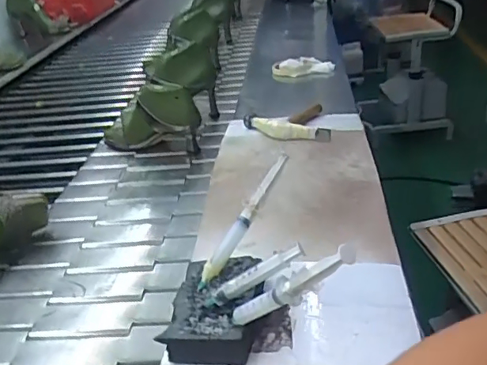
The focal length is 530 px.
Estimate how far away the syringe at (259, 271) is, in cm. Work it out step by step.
Edges: (204, 305), (302, 249)
Actual span ≈ 10.8 cm
Span in the image = √((302 - 204)² + (305 - 249)²) = 113 px
Depth = focal length · actual span / span in the image = 530 · 10.8 / 113 = 50.7 cm
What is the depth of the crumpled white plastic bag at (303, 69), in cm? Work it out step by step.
Edges: (271, 72), (335, 64)
Actual span ≈ 15.1 cm
Span in the image = √((335 - 271)² + (72 - 64)²) = 64 px
Depth = focal length · actual span / span in the image = 530 · 15.1 / 64 = 125.0 cm
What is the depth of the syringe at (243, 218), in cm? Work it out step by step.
Edges: (288, 156), (199, 288)
Actual span ≈ 16.7 cm
Span in the image = √((288 - 199)² + (288 - 156)²) = 159 px
Depth = focal length · actual span / span in the image = 530 · 16.7 / 159 = 55.7 cm
